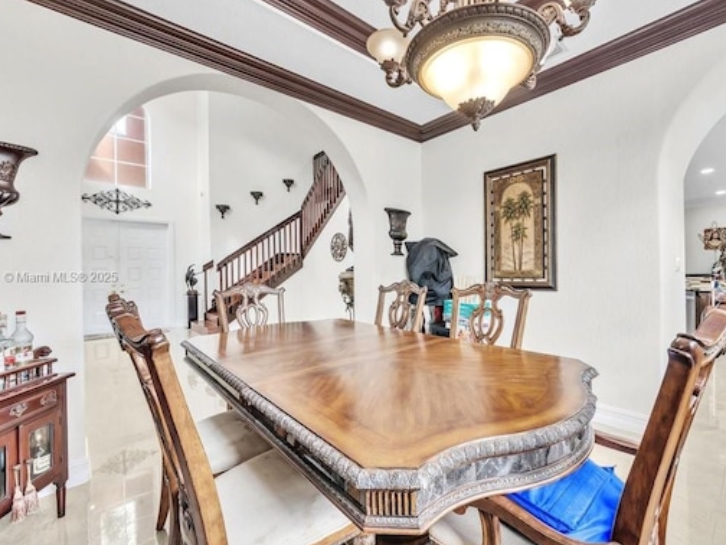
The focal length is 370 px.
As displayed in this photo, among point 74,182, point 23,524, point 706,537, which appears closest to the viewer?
point 706,537

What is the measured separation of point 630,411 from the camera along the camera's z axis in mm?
2397

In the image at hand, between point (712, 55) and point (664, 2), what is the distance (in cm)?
43

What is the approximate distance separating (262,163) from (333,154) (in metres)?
4.37

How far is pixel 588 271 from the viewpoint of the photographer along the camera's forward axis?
262 cm

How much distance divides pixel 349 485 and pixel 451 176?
3.46 metres

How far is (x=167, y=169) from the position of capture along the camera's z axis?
7130 mm

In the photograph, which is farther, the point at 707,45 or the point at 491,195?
the point at 491,195

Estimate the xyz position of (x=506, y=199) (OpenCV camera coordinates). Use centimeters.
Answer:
(129, -65, 317)

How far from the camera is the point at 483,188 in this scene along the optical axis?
3380 mm

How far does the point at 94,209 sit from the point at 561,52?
697cm

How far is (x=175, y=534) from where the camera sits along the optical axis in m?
1.16

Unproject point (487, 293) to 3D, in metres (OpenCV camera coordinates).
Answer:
(0.73, 0.12, 2.07)

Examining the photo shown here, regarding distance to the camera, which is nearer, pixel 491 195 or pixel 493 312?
pixel 493 312

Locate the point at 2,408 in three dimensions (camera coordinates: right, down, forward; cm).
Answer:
(-146, 56, 163)

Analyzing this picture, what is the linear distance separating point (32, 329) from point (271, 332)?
1.20 meters

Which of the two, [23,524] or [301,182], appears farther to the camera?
[301,182]

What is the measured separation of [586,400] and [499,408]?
0.87 feet

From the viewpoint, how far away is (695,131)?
7.74 ft

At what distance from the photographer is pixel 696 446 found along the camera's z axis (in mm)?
2104

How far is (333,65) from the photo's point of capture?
9.27 ft

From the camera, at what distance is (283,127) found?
713cm

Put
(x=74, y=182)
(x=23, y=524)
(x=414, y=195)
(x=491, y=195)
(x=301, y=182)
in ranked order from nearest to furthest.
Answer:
(x=23, y=524) → (x=74, y=182) → (x=491, y=195) → (x=414, y=195) → (x=301, y=182)
